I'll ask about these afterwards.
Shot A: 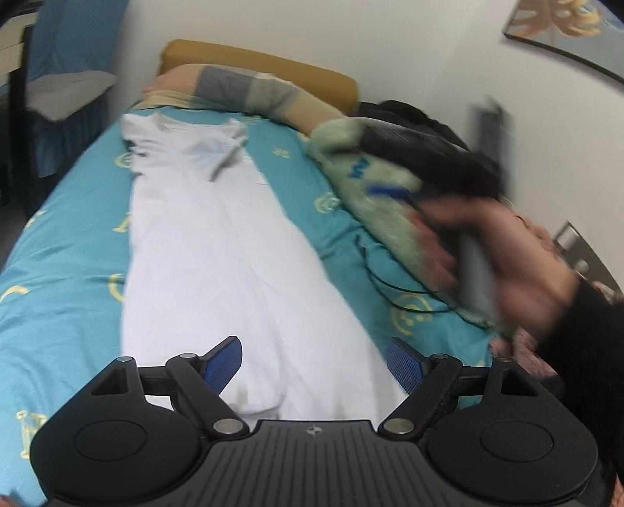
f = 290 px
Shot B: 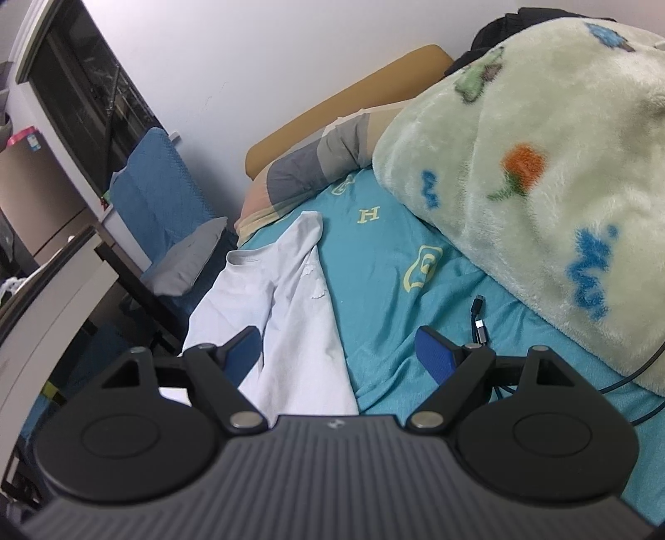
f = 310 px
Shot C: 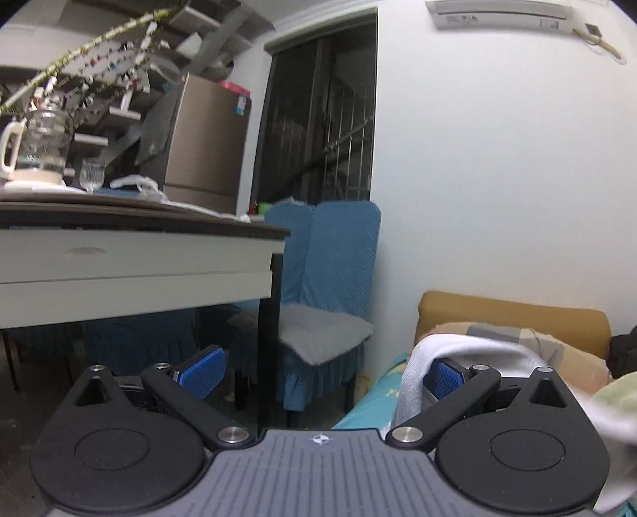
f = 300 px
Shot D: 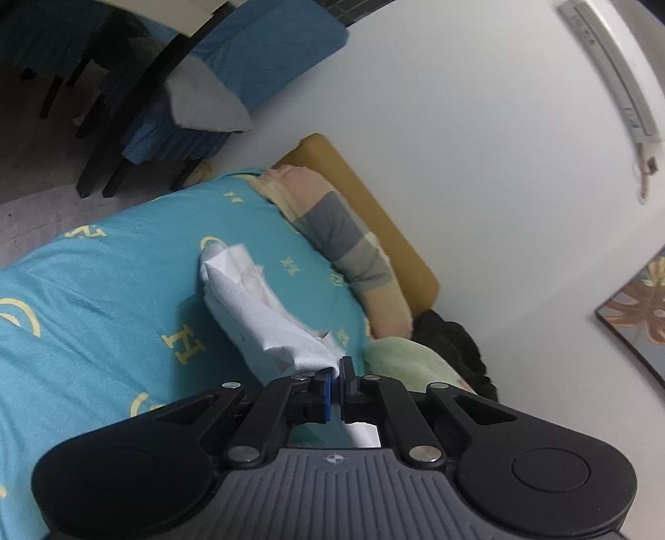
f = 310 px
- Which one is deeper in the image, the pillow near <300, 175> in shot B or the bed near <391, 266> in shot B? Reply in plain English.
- Of the bed near <391, 266> in shot B and the pillow near <300, 175> in shot B, the one with the larger depth is the pillow.
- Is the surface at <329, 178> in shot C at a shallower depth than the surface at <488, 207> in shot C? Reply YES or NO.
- NO
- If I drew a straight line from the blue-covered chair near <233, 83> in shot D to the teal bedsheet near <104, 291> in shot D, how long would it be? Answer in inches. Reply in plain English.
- A string stretched from the blue-covered chair near <233, 83> in shot D to the teal bedsheet near <104, 291> in shot D would measure 39 in.
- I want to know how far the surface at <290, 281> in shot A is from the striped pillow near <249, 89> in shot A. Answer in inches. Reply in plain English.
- Taking depth into account, the surface at <290, 281> in shot A and the striped pillow near <249, 89> in shot A are 26 in apart.
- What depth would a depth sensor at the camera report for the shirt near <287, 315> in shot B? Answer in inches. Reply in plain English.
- The distance from the camera to the shirt near <287, 315> in shot B is 16 in.
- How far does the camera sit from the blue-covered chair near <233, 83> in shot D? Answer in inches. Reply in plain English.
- Relative to the camera, the blue-covered chair near <233, 83> in shot D sits at a depth of 36 in.
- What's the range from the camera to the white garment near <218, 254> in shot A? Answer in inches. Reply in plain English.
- The white garment near <218, 254> in shot A has a depth from the camera of 14 in.
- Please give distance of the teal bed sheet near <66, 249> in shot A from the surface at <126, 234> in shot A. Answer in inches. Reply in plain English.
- As the crow flies, the teal bed sheet near <66, 249> in shot A to the surface at <126, 234> in shot A is 4 in.
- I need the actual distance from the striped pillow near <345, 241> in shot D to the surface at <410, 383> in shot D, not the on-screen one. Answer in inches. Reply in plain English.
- Measured point to point, the striped pillow near <345, 241> in shot D and the surface at <410, 383> in shot D are 17 in apart.
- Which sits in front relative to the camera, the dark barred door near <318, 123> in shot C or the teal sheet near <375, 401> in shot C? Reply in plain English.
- In the depth comparison of the dark barred door near <318, 123> in shot C and the teal sheet near <375, 401> in shot C, the closer one is the teal sheet.
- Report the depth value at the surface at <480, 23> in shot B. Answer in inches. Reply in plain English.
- The distance from the camera to the surface at <480, 23> in shot B comes out to 29 in.
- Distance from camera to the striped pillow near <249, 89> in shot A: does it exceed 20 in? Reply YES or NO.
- YES
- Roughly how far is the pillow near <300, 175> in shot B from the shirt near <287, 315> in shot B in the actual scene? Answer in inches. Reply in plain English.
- A string stretched from the pillow near <300, 175> in shot B to the shirt near <287, 315> in shot B would measure 18 in.
